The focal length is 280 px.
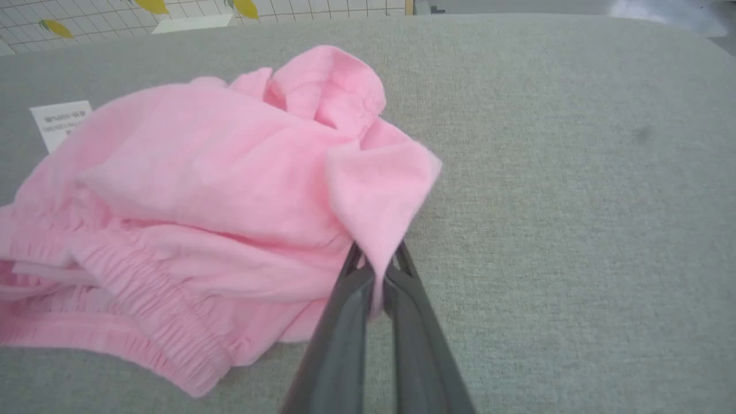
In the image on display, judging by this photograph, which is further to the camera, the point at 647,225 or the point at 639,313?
the point at 647,225

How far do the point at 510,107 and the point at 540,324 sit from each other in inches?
5.91

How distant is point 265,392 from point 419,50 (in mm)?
276

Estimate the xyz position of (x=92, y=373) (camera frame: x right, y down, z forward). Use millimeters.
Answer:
(-148, 89, 143)

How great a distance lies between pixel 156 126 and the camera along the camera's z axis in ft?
0.443

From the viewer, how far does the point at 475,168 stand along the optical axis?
0.603 ft

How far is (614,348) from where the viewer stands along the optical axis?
0.132 metres

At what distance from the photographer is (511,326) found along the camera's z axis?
14.0 centimetres

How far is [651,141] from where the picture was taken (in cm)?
18.9

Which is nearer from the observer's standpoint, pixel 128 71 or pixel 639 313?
pixel 639 313

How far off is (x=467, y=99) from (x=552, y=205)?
100 millimetres

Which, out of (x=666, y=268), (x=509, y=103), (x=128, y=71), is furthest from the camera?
(x=128, y=71)

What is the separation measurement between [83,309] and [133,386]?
0.051 metres

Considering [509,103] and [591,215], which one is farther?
[509,103]

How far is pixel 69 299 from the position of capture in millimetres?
150

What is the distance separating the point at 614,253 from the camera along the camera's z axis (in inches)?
6.02

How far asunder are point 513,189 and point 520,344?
8.8 centimetres

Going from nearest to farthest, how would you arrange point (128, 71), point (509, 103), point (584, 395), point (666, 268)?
point (584, 395) < point (666, 268) < point (509, 103) < point (128, 71)

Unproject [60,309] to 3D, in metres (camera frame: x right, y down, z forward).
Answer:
(-0.171, 0.058, 0.149)

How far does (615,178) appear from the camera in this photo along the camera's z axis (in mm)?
175

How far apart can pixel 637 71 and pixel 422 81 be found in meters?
0.180

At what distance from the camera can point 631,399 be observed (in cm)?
12.2

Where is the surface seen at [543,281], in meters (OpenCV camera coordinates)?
(0.091, 0.040, 0.149)
